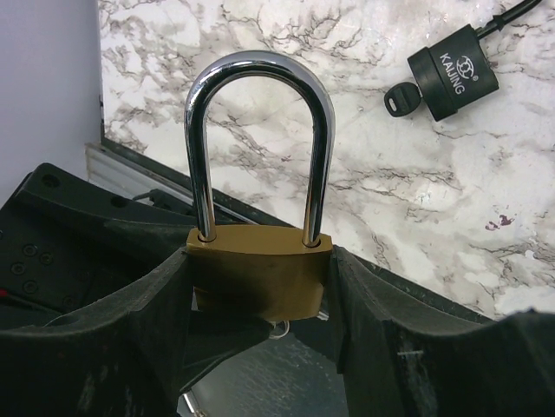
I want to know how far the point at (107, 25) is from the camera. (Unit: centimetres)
50
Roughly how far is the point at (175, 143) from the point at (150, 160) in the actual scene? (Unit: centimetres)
7
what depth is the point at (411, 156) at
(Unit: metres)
0.31
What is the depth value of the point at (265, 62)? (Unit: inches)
4
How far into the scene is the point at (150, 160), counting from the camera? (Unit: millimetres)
535
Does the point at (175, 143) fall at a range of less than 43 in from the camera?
Yes.
